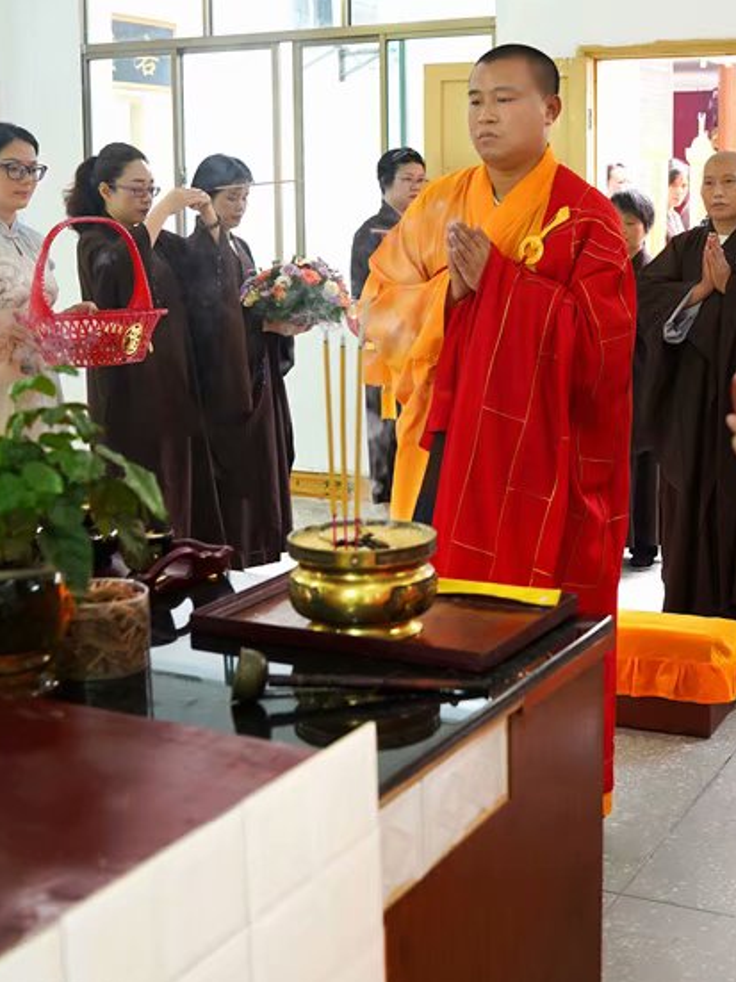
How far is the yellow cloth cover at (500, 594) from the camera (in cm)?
185.2
